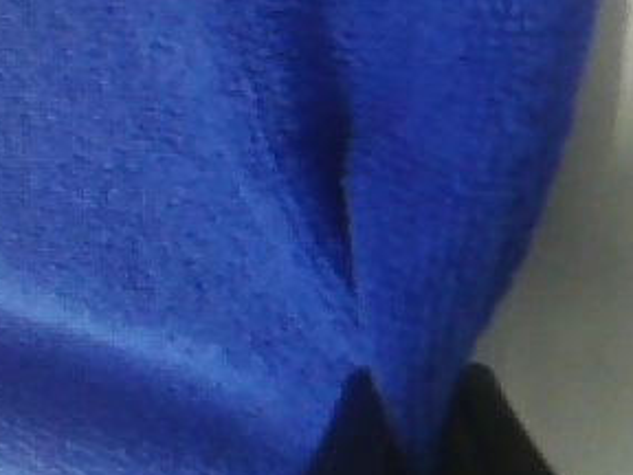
| the spot at pixel (40, 451) vs the spot at pixel (605, 293) closest | the spot at pixel (605, 293) |
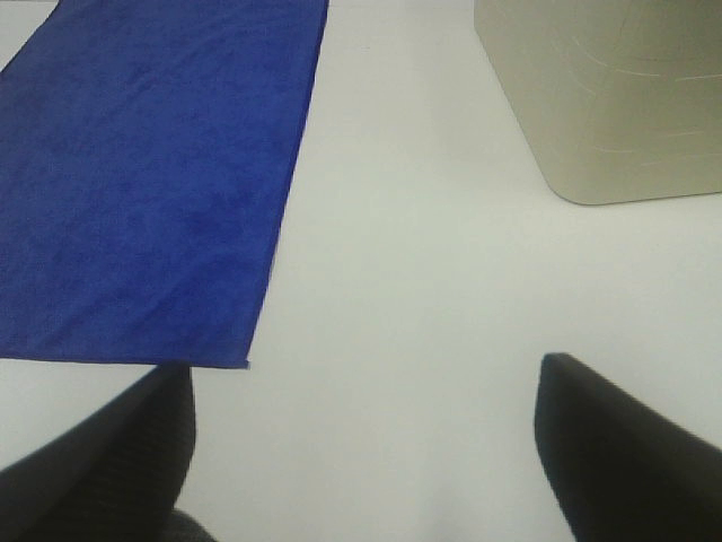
| the spot at pixel (28, 36) vs the spot at pixel (349, 486) closest | the spot at pixel (349, 486) |
